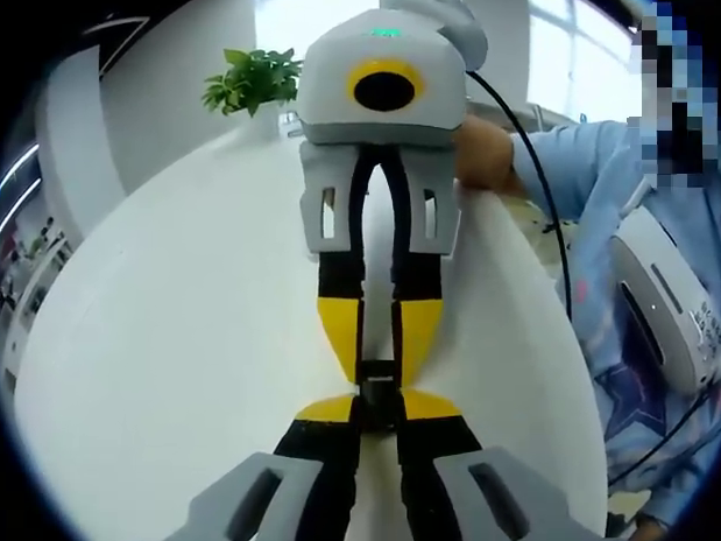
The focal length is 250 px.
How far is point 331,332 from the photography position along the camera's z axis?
0.12 metres

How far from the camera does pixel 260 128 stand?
65.9cm

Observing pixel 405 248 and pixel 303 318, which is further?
pixel 303 318

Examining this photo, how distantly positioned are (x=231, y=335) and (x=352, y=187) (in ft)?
0.44

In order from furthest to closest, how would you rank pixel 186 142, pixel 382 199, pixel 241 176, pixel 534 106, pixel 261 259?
1. pixel 186 142
2. pixel 534 106
3. pixel 241 176
4. pixel 382 199
5. pixel 261 259

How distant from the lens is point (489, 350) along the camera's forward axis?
0.14 metres

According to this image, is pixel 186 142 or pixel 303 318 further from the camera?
pixel 186 142

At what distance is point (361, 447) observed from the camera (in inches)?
4.09

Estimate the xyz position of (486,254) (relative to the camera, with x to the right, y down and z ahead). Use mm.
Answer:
(115, -15, 205)

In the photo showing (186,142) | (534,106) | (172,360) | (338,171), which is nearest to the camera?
(338,171)

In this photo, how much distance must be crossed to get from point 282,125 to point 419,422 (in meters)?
1.08

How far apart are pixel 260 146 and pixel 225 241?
49.6cm

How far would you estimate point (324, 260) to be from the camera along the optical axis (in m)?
0.12

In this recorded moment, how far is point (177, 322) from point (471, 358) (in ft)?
0.77

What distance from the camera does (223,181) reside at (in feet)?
1.36

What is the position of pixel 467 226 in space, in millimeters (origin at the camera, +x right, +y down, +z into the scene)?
(112, -47, 239)

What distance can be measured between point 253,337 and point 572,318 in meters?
0.28

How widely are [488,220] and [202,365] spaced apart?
1.000 feet

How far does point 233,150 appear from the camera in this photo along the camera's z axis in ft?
2.05

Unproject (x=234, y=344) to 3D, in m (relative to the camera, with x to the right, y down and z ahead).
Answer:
(-0.091, 0.052, 0.154)

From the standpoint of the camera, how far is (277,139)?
2.094 ft

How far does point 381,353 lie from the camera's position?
5.70 inches

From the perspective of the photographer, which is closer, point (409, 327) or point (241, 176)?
point (409, 327)
